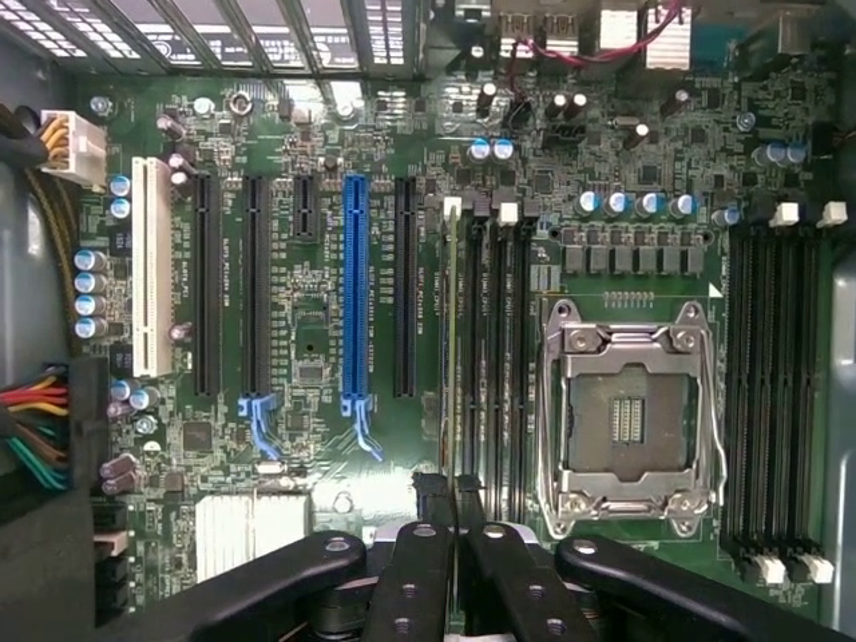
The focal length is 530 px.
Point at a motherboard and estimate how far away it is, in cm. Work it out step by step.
Position in the image: (483, 280)
Edges: (83, 325), (822, 337)
Apparent size = √((822 − 83)² + (337 − 325)²) = 739 px
True size ≈ 31.0 cm
Distance = focal length × true size ÷ apparent size = 530 × 31.0 ÷ 739 = 22.2 cm
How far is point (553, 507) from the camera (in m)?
0.23
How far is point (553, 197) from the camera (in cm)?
22.4
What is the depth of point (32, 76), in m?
0.20
